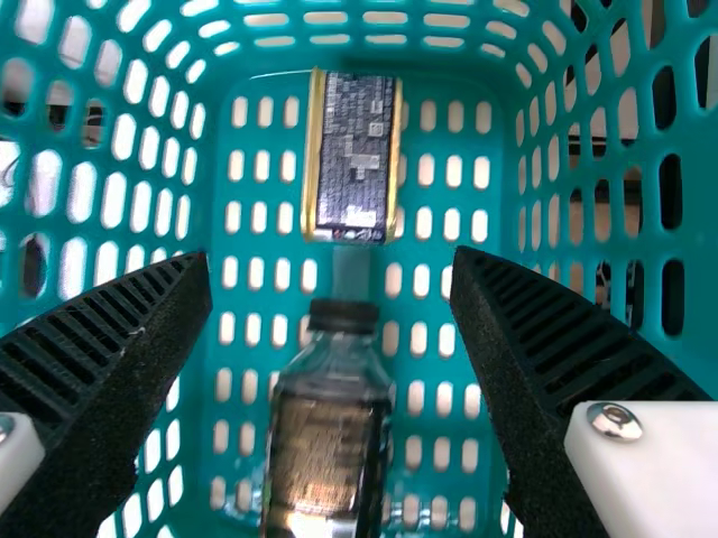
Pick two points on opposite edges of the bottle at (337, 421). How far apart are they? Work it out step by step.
True size ≈ 5.9 cm
Edges: (272, 416), (388, 426)
Apparent size = √((388 - 272)² + (426 - 416)²) = 116 px
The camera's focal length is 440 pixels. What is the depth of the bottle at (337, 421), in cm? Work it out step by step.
Depth = focal length × true size / apparent size = 440 × 5.9 / 116 = 22.4 cm
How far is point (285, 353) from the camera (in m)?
0.29
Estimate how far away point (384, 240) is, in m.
0.24
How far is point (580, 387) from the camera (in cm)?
8.0
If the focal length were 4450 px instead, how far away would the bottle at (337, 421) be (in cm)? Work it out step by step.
Depth = focal length × true size / apparent size = 4450 × 5.9 / 116 = 226.3 cm
